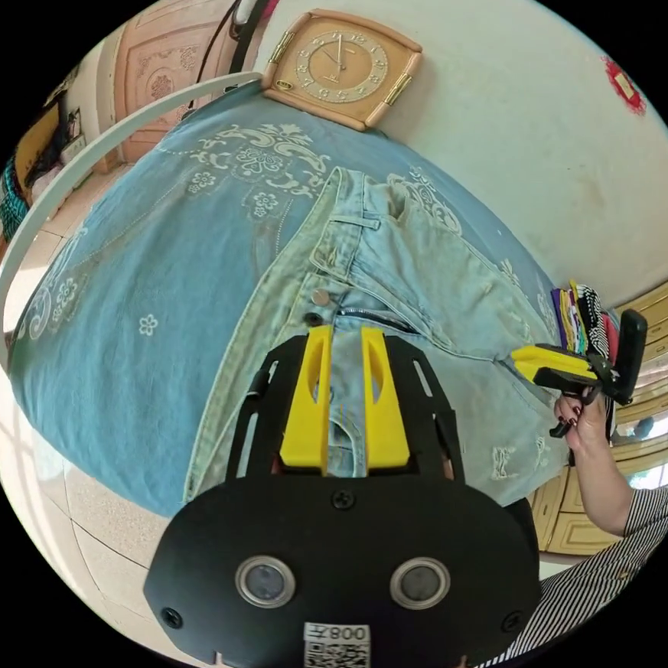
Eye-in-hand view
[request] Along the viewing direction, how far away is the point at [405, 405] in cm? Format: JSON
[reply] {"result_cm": 7.6}
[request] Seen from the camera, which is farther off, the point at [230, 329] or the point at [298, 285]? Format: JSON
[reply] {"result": "point at [298, 285]"}
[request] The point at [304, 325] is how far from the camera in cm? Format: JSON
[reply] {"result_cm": 21.6}
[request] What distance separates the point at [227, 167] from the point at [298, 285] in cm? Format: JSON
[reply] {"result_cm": 24.3}
